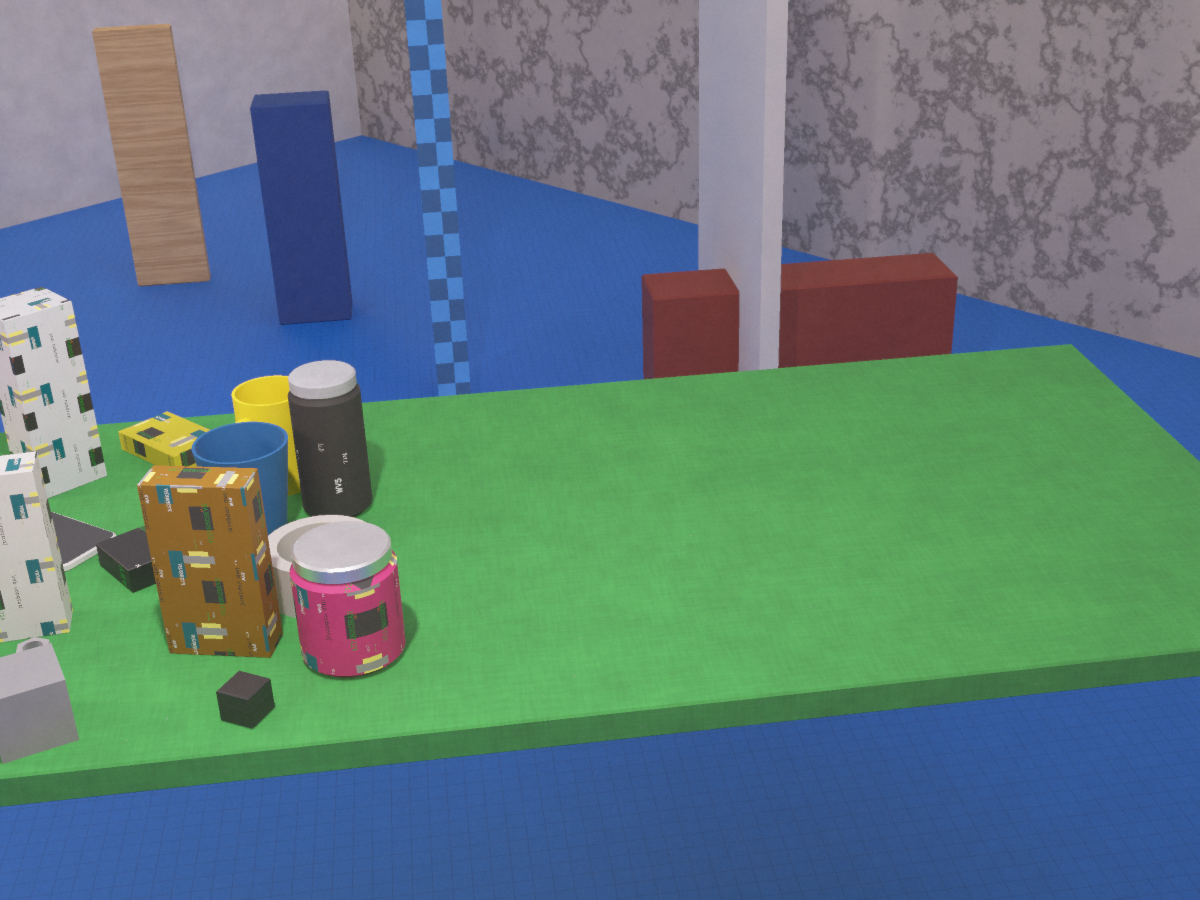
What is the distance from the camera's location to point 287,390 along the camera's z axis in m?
1.530

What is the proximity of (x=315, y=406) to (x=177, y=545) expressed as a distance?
0.236 meters

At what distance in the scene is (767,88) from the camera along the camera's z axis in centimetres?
248.4

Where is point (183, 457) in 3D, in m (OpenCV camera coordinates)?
(-0.441, 0.008, 1.559)

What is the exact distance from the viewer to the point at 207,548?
1.209 m

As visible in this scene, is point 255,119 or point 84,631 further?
point 255,119

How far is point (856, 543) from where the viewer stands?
139.3 cm

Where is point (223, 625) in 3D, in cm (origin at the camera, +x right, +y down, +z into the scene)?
(-31.8, 14.8, 124.3)

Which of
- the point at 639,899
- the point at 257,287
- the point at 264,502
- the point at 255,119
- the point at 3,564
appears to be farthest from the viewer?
the point at 257,287

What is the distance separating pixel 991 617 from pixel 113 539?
2.655 feet

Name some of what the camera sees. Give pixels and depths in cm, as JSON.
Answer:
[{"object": "jar", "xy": [347, 599], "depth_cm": 118.4}]

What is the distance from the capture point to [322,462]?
4.677ft

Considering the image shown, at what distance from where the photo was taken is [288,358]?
342.4 cm

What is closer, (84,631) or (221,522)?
(221,522)

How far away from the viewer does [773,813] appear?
6.497 feet

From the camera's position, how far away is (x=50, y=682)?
113.1 cm

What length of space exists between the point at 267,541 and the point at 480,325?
7.758 ft

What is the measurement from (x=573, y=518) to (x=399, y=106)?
380.4 cm
